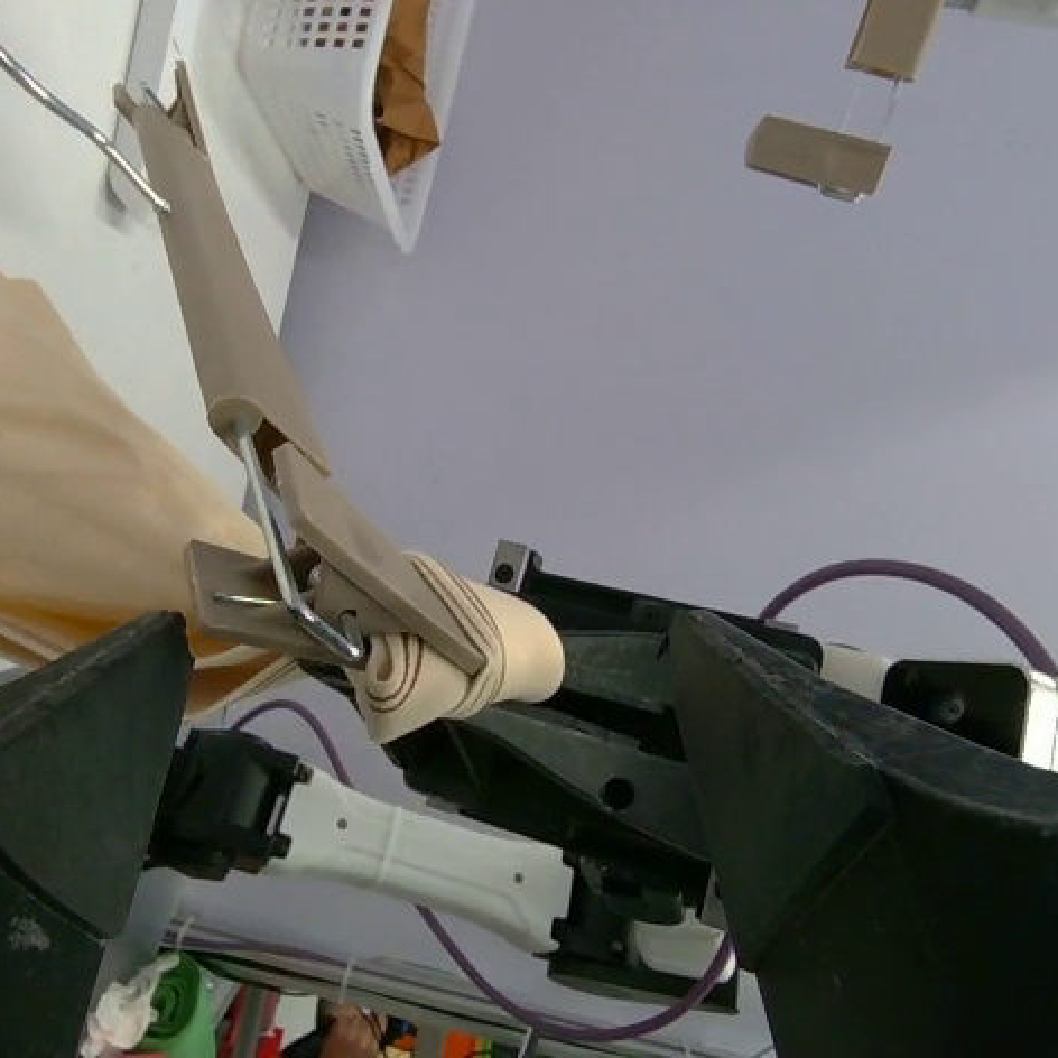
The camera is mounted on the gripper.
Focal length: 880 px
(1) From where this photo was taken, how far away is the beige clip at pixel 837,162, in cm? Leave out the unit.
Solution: 36.2
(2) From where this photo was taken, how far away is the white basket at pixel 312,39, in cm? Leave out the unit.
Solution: 56.9
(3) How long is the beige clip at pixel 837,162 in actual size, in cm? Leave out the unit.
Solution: 5.9
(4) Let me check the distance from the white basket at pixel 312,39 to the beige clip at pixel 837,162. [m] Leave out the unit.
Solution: 0.368
